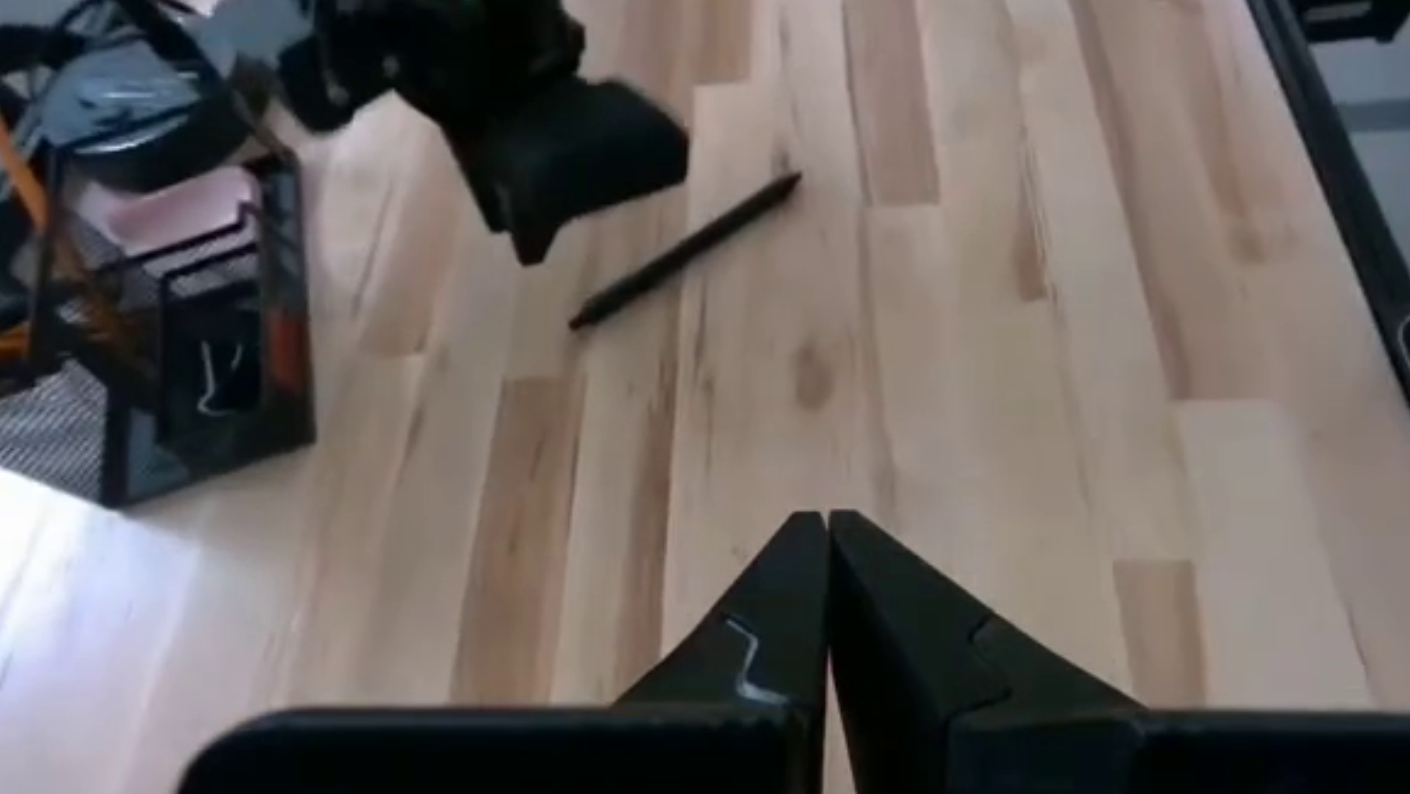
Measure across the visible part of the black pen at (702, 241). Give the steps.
Physical size ≈ 14.3 cm
Endpoints: (569, 325), (800, 180)
Size in pixels = √((800 − 569)² + (325 − 180)²) = 273 px
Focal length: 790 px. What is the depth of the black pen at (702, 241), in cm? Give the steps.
Depth = focal length × physical size ÷ size in pixels = 790 × 14.3 ÷ 273 = 41.4 cm
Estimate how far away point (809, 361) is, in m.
0.37
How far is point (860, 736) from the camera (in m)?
0.08
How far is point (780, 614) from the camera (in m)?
0.07
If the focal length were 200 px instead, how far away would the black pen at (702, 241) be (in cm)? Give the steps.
Depth = focal length × physical size ÷ size in pixels = 200 × 14.3 ÷ 273 = 10.5 cm
